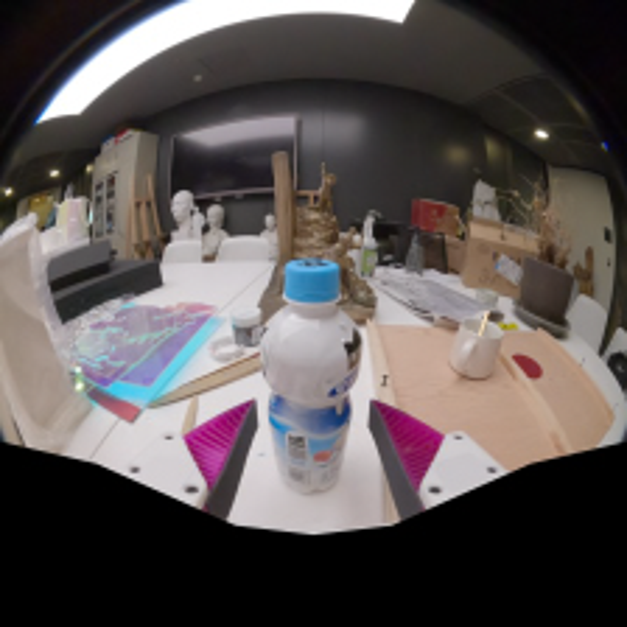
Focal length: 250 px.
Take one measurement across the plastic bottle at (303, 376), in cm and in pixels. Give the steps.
Actual size ≈ 4.9 cm
Edge pixels: (267, 376), (356, 376)
Apparent size = 356 - 267 = 89 px
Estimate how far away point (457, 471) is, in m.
0.07
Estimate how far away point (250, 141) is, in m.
2.01
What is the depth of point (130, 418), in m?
0.23
